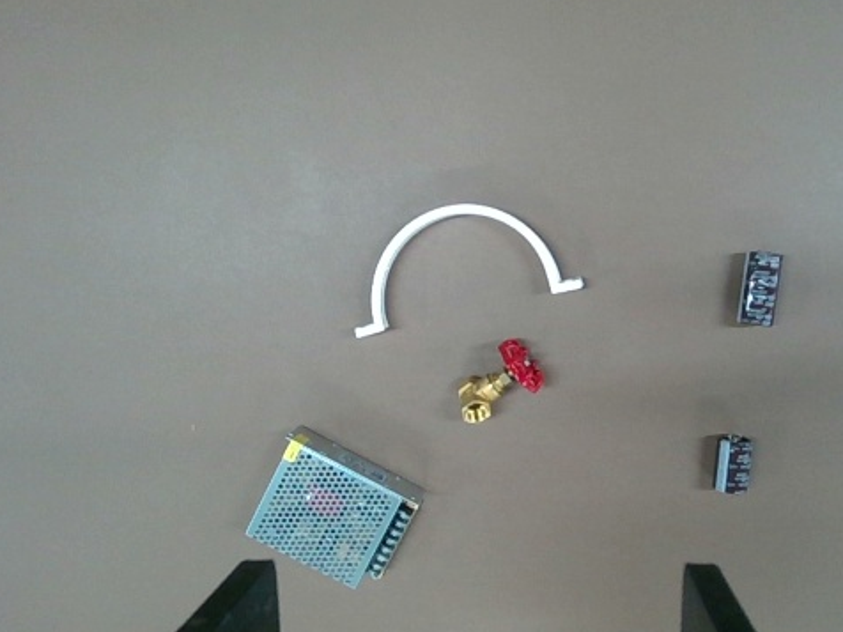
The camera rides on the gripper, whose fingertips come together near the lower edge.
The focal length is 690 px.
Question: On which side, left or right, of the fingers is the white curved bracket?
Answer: right

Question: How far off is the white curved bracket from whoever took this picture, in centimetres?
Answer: 58.0cm

